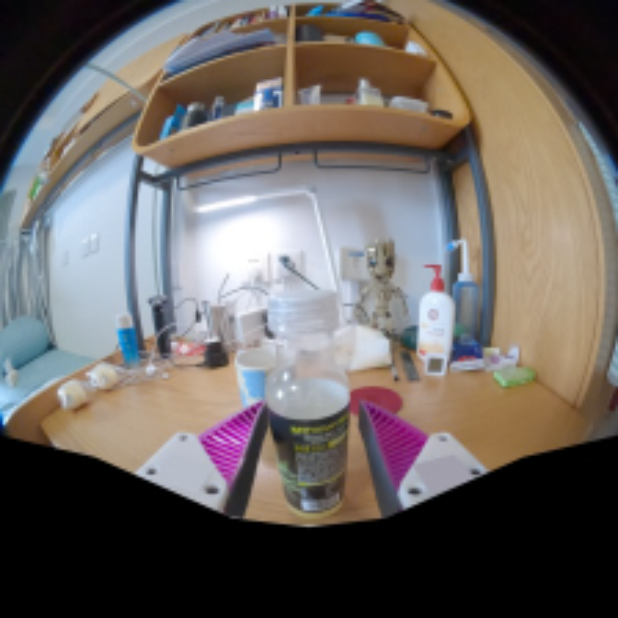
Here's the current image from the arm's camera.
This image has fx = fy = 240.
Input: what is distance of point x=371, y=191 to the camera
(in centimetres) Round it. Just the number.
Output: 62
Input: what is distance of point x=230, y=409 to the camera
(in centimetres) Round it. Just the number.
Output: 33
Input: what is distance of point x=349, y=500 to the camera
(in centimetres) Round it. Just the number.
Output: 16
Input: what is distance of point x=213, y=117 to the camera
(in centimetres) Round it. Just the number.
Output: 40
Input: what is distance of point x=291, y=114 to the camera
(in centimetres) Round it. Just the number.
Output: 37
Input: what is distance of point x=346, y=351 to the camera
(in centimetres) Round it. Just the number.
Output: 46
